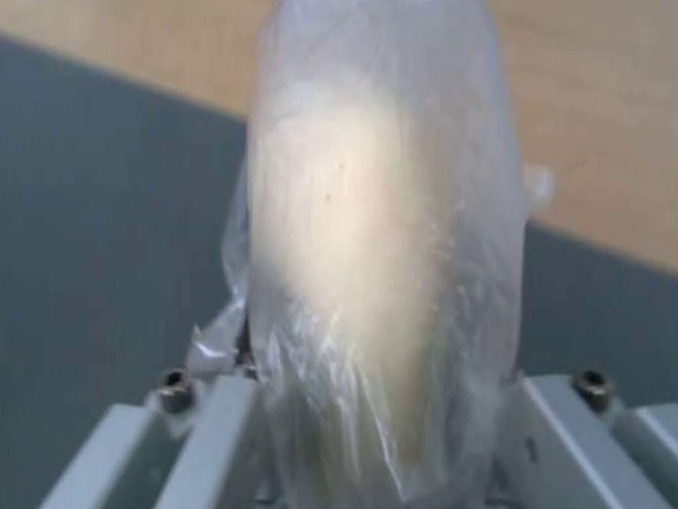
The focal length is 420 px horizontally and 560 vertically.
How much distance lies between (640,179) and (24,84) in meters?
0.29

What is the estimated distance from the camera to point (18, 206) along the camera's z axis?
0.499 ft

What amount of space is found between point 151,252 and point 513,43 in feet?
0.75

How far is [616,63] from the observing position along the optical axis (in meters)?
0.27

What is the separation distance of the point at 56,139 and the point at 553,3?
0.31 m

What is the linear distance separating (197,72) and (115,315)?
0.11m

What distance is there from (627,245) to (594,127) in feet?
0.21

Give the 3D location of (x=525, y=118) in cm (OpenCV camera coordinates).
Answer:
(9.6, -5.2, 22.5)

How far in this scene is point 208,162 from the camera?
0.581 feet

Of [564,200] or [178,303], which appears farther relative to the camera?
[564,200]

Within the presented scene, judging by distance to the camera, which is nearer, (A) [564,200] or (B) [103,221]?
(B) [103,221]

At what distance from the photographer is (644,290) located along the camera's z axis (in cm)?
17.4

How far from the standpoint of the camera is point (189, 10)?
0.24m

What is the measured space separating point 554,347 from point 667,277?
0.07 metres

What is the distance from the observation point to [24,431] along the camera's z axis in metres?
0.11

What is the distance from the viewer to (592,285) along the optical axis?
0.561 feet

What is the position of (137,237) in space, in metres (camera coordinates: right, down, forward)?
(-0.074, -0.005, 0.152)

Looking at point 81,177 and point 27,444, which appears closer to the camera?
point 27,444

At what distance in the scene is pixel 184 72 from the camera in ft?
0.68

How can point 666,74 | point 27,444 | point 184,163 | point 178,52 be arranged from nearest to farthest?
1. point 27,444
2. point 184,163
3. point 178,52
4. point 666,74

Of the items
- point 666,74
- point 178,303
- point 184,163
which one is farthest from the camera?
point 666,74

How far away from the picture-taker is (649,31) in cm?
29.7

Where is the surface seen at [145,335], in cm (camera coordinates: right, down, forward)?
(-6.3, 2.0, 13.3)
